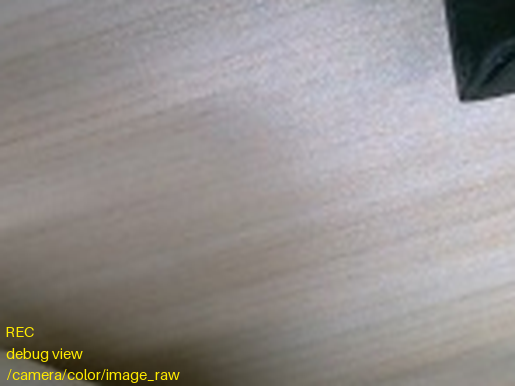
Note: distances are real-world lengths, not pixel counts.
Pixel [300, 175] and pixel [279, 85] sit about 1.5 cm from each other.
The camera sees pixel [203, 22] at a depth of 10.0 cm.
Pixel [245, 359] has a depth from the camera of 13.3 cm.
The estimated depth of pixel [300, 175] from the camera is 11.5 cm.
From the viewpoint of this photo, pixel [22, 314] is 12.2 cm away.
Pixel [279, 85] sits 10.7 cm from the camera.
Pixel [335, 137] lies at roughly 11.2 cm from the camera.
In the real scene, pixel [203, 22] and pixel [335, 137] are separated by 2.6 cm, point to point.
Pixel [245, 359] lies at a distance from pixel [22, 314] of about 3.8 cm.
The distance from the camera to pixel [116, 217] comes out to 11.5 cm.
